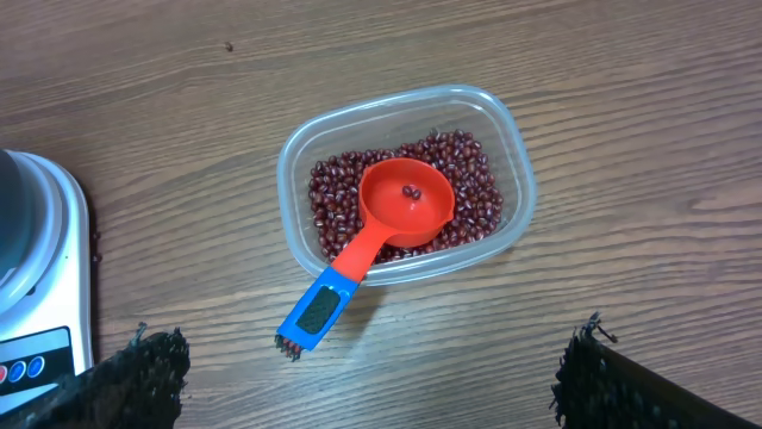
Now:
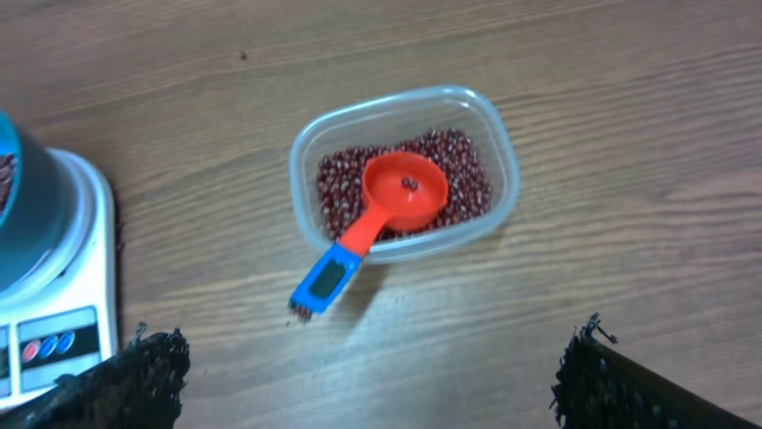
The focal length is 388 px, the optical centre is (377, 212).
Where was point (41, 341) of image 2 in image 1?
[7, 366]
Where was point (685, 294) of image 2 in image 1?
[714, 315]
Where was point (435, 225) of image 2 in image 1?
[439, 241]
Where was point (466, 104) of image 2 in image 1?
[474, 105]
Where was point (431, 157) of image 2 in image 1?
[435, 163]
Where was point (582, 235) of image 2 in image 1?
[601, 248]
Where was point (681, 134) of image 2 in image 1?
[711, 135]
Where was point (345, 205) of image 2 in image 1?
[341, 217]
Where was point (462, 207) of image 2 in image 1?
[470, 220]
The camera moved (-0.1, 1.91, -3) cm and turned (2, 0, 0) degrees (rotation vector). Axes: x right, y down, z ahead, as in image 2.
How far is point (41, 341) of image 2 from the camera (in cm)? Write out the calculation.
Match in image 1: (7, 366)
Lens distortion: small
Without the rotation = (7, 366) rotated by (-2, 0, 0) degrees = (2, 382)
Shift in y = 382 - 341 = 41 px
Pixels from centre = 382 - 212 = 170 px
Depth = (focal length × move down - pixels from centre × move ahead) / shift = (388 × 1.91 - 170 × (-3)) / 41 = (741.08 - (-510)) / 41 = 1251.08 / 41 = 30.5 cm
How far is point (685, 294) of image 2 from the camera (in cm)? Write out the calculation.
Match in image 1: (714, 315)
Lens distortion: small
Without the rotation = (714, 315) rotated by (-2, 0, 0) degrees = (717, 330)
Shift in y = 330 - 294 = 36 px
Pixels from centre = 330 - 212 = 118 px
Depth = (focal length × move down - pixels from centre × move ahead) / shift = (388 × 1.91 - 118 × (-3)) / 36 = (741.08 - (-354)) / 36 = 1095.08 / 36 = 30.4 cm
